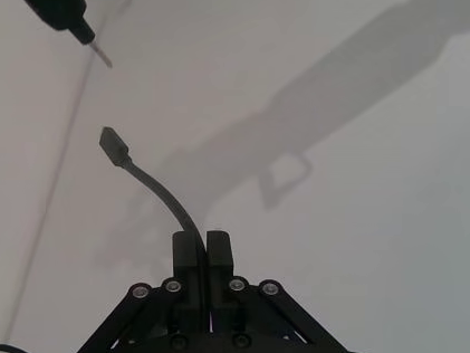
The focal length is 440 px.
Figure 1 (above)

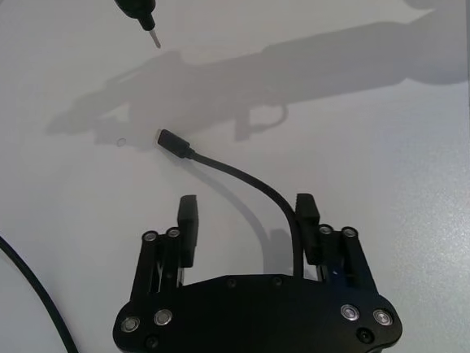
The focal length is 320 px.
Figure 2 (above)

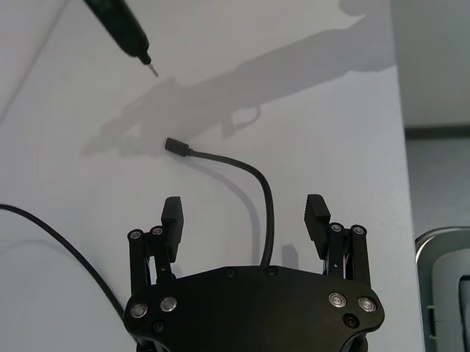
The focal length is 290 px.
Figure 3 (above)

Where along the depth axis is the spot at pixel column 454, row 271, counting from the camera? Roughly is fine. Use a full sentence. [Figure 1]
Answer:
By my estimate, the spot at pixel column 454, row 271 is 25 centimeters from the camera.
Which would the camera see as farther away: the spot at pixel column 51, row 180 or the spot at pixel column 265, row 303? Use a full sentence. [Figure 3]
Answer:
Between the spot at pixel column 51, row 180 and the spot at pixel column 265, row 303, the more distant from the lens is the spot at pixel column 51, row 180.
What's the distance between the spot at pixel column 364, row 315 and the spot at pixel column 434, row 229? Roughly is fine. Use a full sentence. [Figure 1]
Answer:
distance from the spot at pixel column 364, row 315 to the spot at pixel column 434, row 229 is roughly 6 centimeters
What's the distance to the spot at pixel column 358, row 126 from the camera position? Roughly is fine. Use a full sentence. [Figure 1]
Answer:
By my estimate, the spot at pixel column 358, row 126 is 33 centimeters from the camera.
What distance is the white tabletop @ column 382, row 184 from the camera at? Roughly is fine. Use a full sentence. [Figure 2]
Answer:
The z-distance from the camera to the white tabletop @ column 382, row 184 is 23 centimeters.
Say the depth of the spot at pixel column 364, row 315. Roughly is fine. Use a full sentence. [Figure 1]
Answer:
The spot at pixel column 364, row 315 has a depth from the camera of 26 centimeters.
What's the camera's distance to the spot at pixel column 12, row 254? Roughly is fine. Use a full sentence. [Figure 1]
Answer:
The camera sees the spot at pixel column 12, row 254 at a depth of 51 centimeters.
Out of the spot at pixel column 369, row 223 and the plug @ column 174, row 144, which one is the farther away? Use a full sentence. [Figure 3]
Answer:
In terms of distance to the camera, between the spot at pixel column 369, row 223 and the plug @ column 174, row 144 the larger belongs to the plug @ column 174, row 144.
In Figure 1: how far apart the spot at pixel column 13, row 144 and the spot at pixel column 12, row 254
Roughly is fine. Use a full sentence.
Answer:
Going straight from the spot at pixel column 13, row 144 to the spot at pixel column 12, row 254 covers 15 centimeters.
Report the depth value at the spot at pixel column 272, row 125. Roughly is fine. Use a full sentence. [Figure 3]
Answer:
From the lens, the spot at pixel column 272, row 125 is about 31 centimeters away.
